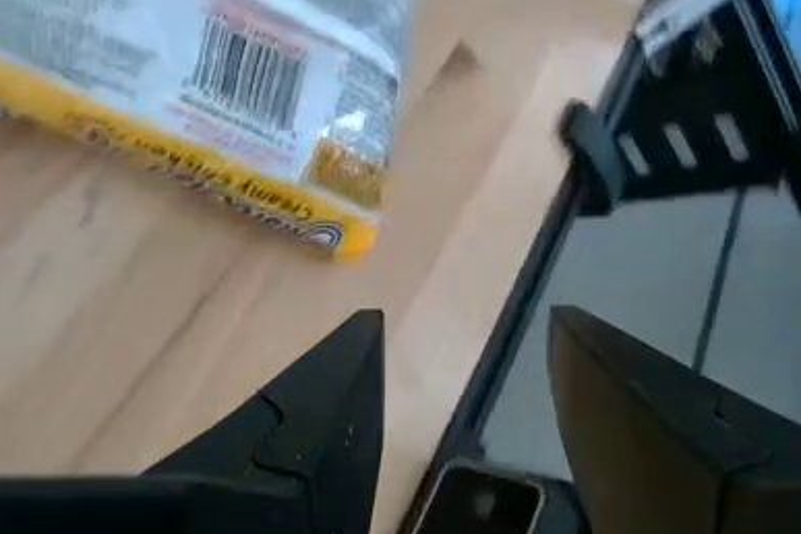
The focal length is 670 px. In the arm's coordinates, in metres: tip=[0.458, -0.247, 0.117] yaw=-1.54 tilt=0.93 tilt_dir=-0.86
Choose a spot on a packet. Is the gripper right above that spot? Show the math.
Packet: pixel (176, 40)
Going straight down, the gripper lands at: (148, 331)
Offset right in the picture ≈ -0.014 m, ignoring height (the point only appears right of the landing spot because of the viewpoint)
Offset up in the picture ≈ 0.069 m
Picture right, in the arm's axes = (cos(yaw), sin(yaw)) = (cos(-1.54), sin(-1.54)) = (0.031, -1.000)
Picture up, in the arm's axes = (-sin(yaw), cos(yaw)) = (1.000, 0.031)
Move = offset right × picture right + offset up × picture up = -0.014 × (0.031, -1.000) + 0.069 × (1.000, 0.031) = (0.069, 0.016) m
Target = tip + move = (0.458, -0.247) + (0.069, 0.016) = (0.527, -0.231) m
Length of the move = √(0.069² + 0.016²) = 0.071 m
Lined up (within 0.02 m)? 0.071 ≥ 0.02, so no
